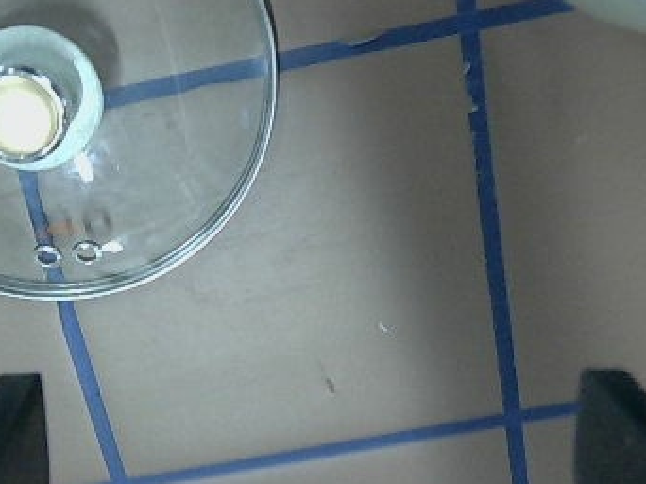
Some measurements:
If the gripper were to line up with the lid at column 38, row 50, would it shift left or right?
[a] right
[b] left
b
how far ahead along the gripper direction is the lid at column 38, row 50
[a] 0.141 meters
[b] 0.250 meters
b
In the wrist cam, what up/down offset separates the end effector's pointing axis from the lid at column 38, row 50?
[a] up: 0.042 meters
[b] down: 0.042 meters
a
